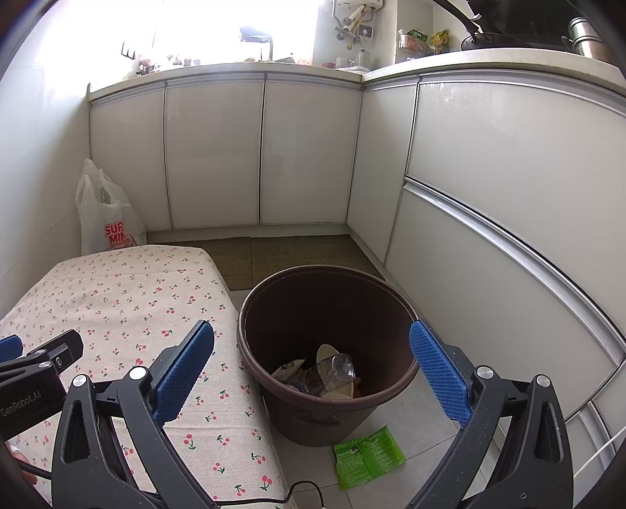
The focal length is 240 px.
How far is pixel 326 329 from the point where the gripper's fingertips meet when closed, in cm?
36.5

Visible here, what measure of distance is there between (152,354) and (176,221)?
2.720ft

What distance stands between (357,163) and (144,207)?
0.941 meters

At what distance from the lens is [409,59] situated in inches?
33.23

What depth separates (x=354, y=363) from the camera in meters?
0.475

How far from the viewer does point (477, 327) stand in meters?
0.412

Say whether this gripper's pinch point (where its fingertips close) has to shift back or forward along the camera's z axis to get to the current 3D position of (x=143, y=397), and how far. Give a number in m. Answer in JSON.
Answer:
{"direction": "back", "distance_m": 0.077}

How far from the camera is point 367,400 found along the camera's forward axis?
0.210m

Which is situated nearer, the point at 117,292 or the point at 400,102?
the point at 117,292

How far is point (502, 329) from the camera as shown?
343mm

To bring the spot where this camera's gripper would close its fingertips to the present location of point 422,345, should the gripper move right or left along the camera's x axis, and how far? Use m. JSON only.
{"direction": "right", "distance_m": 0.048}

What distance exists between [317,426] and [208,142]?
37.29 inches

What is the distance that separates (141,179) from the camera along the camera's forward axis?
77.9 cm

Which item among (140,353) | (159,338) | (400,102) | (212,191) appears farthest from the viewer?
(212,191)

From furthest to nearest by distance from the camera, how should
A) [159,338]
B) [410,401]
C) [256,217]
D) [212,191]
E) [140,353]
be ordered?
[256,217] → [212,191] → [410,401] → [159,338] → [140,353]

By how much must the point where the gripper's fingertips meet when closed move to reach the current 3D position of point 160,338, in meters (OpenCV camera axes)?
(-0.214, 0.079, 0.147)

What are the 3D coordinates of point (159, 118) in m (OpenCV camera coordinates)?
(-0.596, -0.536, 0.684)

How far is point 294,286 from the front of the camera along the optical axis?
1.349 feet

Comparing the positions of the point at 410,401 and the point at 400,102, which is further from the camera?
the point at 400,102

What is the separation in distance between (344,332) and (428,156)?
1.582ft

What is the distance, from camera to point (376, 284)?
394 millimetres

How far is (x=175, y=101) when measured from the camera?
0.672 m

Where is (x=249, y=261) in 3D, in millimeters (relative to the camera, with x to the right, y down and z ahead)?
(-249, 20, 927)

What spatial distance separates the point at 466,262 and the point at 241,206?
2.800 feet

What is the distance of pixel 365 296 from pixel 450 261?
0.252 m

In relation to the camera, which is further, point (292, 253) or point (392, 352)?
point (292, 253)

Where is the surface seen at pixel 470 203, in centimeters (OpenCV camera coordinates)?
(33.6, -11.1, 42.7)
